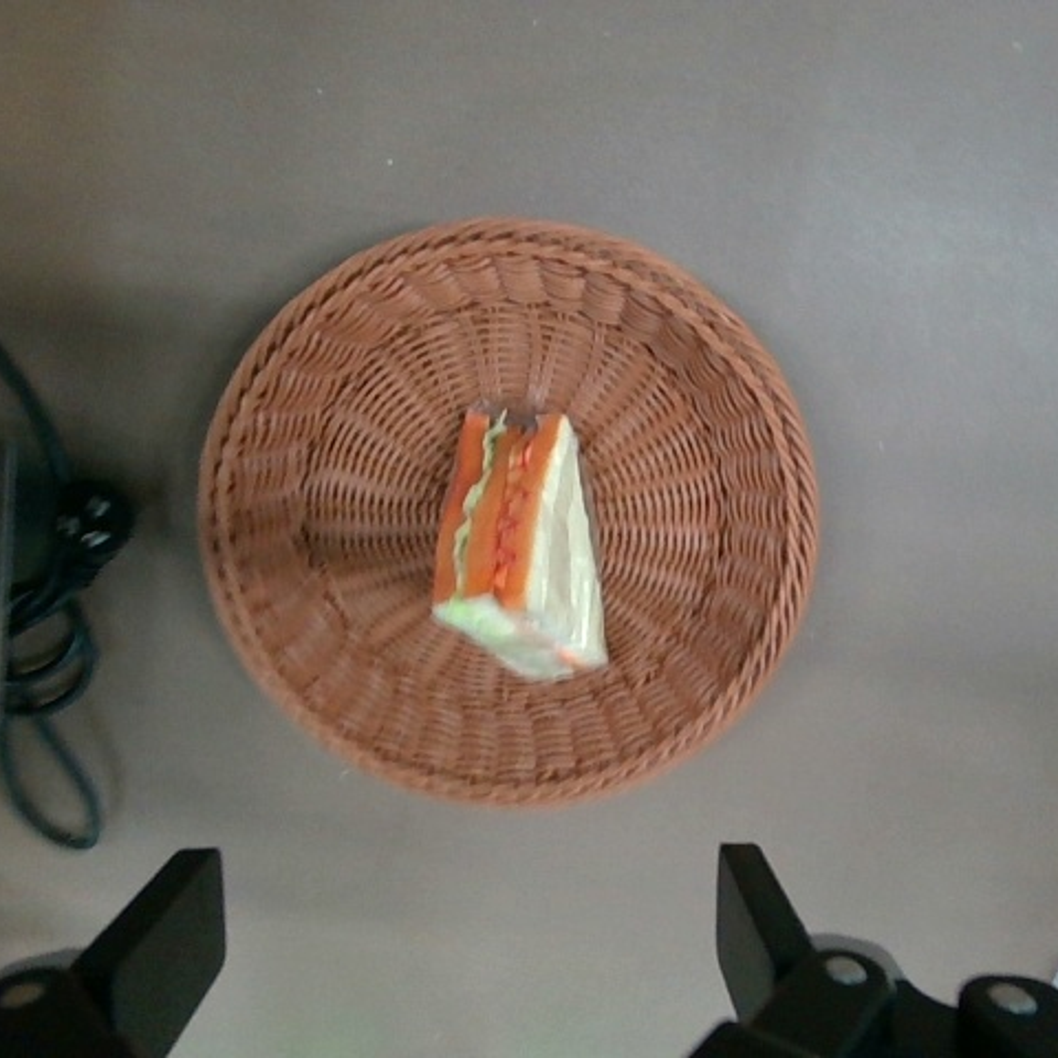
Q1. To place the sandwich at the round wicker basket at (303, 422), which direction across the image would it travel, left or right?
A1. left

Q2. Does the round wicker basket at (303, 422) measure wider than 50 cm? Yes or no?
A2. no

